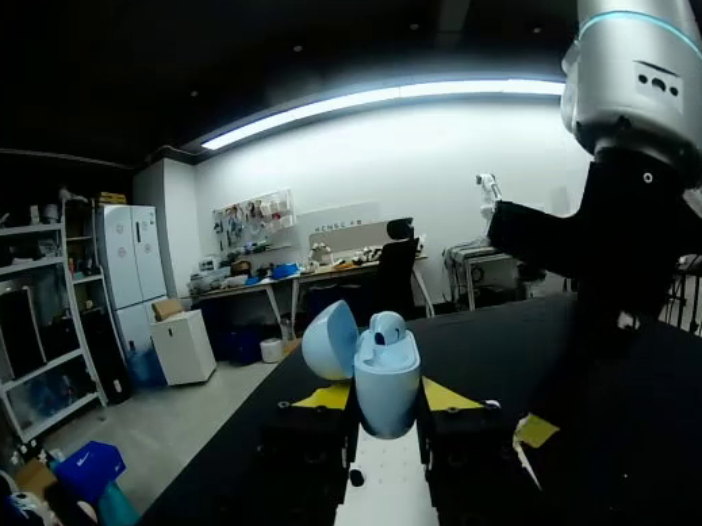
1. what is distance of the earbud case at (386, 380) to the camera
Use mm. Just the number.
88
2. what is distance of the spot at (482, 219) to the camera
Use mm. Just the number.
2834
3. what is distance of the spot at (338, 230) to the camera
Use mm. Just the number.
3151
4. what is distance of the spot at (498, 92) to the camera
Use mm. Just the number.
2637
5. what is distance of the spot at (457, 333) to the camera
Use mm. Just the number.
494
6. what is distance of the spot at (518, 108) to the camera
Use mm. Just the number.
2653
